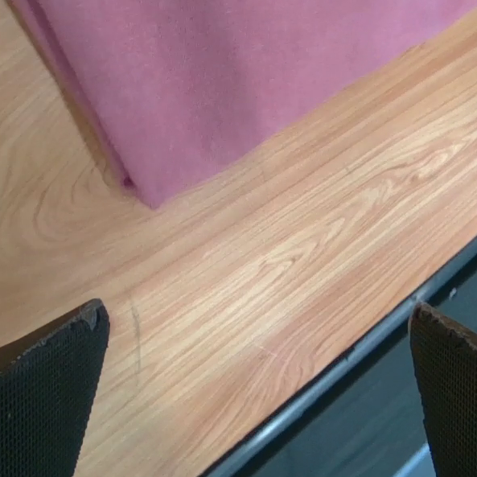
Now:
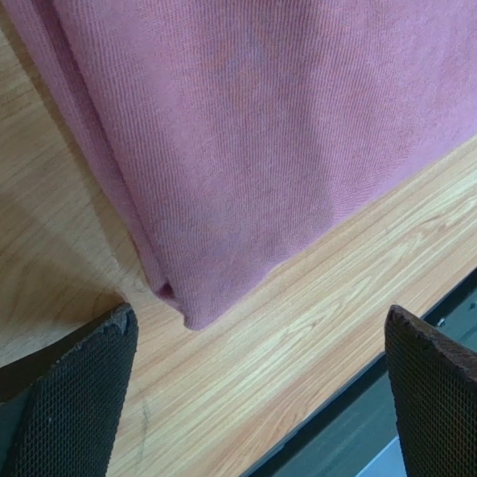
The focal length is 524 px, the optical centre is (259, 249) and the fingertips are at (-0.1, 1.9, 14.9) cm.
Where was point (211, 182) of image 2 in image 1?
[141, 74]
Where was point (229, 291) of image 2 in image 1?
[174, 175]
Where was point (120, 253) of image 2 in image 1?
[88, 145]
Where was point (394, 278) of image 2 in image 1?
[374, 226]
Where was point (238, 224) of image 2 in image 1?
[172, 115]
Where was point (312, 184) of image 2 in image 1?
[230, 86]
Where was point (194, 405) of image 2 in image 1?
[184, 320]
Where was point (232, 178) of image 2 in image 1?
[159, 73]
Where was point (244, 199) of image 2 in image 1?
[173, 93]
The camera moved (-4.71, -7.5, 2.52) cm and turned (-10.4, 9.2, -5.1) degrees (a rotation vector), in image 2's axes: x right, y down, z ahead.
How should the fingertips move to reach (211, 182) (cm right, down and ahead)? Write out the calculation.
In image 1: (141, 74)
Lens distortion: small
Without the rotation = (141, 74) rotated by (10.4, -9.2, 5.1) degrees = (57, -68)
Parallax in y = -68 − 182 = -250 px
Pixels from centre = -68 − 249 = -317 px
Depth = (focal length × move down − pixels from centre × move ahead) / parallax = (524 × (-7.5) − (-317) × 2.52) / (-250) = (-3930 − (-798.84)) / (-250) = -3131.16 / (-250) = 12.5 cm
Right of the camera = (x − centre x) × depth / focal length = (211 − 259) × 12.5 / 524 = -1.1 cm
Down from the camera = (y − centre y) × depth / focal length = (182 − 249) × 12.5 / 524 = -1.6 cm
Offset = (right, down, depth) − fingertips = (-1.1, -1.6, 12.5) − (-0.1, 1.9, 14.9) = (-1.0, -3.5, -2.4) cm
Would the fingertips close on that exact spot? no
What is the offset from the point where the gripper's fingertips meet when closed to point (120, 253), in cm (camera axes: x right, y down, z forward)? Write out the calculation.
In image 1: (88, 145)
Lens distortion: small
Without the rotation = (88, 145) rotated by (10.4, -9.2, 5.1) degrees = (-9, 8)
Parallax in y = 8 − 253 = -245 px
Pixels from centre = 8 − 249 = -241 px
Depth = (focal length × move down − pixels from centre × move ahead) / parallax = (524 × (-7.5) − (-241) × 2.52) / (-245) = (-3930 − (-607.32)) / (-245) = -3322.68 / (-245) = 13.6 cm
Right of the camera = (x − centre x) × depth / focal length = (120 − 259) × 13.6 / 524 = -3.6 cm
Down from the camera = (y − centre y) × depth / focal length = (253 − 249) × 13.6 / 524 = 0.1 cm
Offset = (right, down, depth) − fingertips = (-3.6, 0.1, 13.6) − (-0.1, 1.9, 14.9) = (-3.5, -1.8, -1.3) cm
Would the fingertips close on that exact spot? no
